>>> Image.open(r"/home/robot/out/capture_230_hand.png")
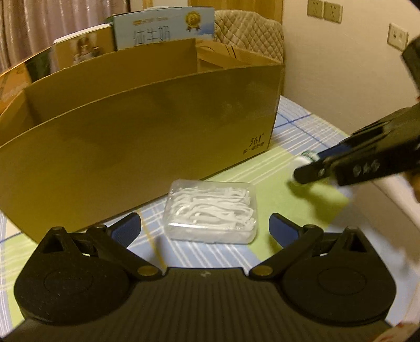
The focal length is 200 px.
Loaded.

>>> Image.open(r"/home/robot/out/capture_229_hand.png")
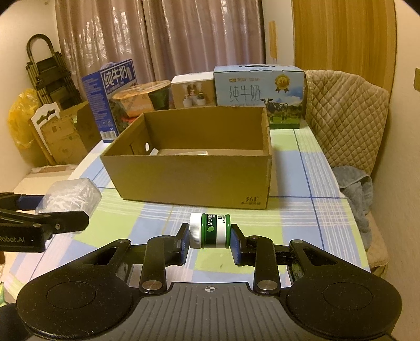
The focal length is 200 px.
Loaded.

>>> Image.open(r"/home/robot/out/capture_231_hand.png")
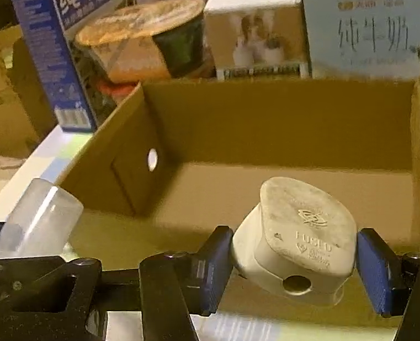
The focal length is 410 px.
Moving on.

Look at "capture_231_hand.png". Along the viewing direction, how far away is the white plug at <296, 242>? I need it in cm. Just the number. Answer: 12.0
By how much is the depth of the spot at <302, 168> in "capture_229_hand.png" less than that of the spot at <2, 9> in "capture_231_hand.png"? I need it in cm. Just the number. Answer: 130.8
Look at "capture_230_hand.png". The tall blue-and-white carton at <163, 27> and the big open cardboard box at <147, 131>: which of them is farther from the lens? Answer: tall blue-and-white carton
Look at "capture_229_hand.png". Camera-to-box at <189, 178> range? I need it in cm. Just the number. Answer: 35.0
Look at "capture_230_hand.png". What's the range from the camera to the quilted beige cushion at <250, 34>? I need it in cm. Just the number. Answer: 61.1
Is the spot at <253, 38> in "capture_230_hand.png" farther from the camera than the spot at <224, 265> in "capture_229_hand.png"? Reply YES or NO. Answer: YES
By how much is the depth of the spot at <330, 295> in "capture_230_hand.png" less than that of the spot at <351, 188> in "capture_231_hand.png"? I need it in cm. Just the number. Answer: 41.8
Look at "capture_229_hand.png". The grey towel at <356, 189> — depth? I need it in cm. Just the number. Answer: 64.0
